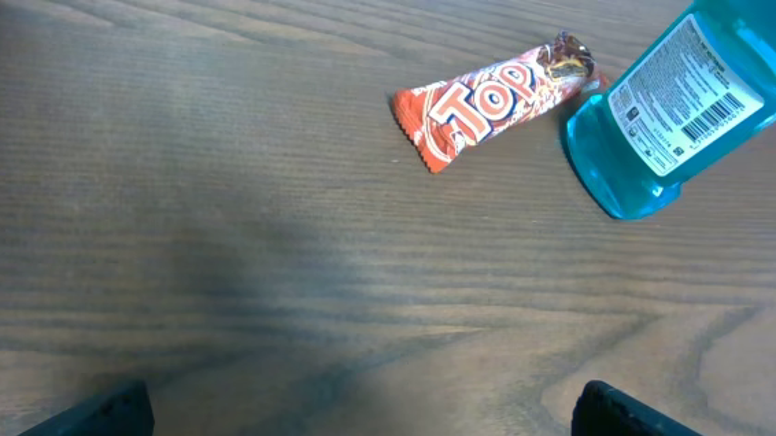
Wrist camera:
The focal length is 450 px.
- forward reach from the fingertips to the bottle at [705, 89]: 6 inches
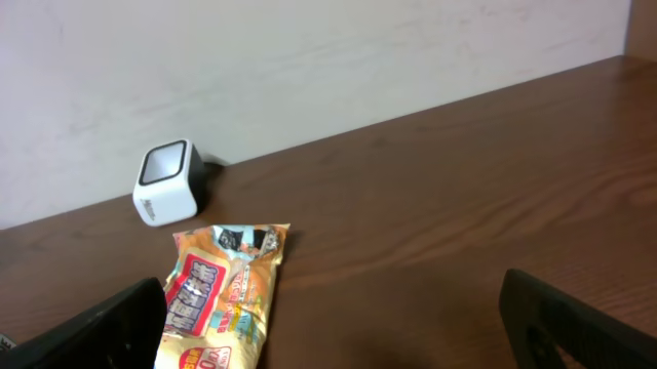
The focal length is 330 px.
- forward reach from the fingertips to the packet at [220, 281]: 7 inches
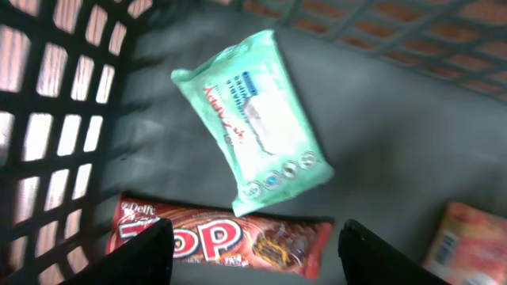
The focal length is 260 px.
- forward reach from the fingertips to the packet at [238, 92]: 4 inches
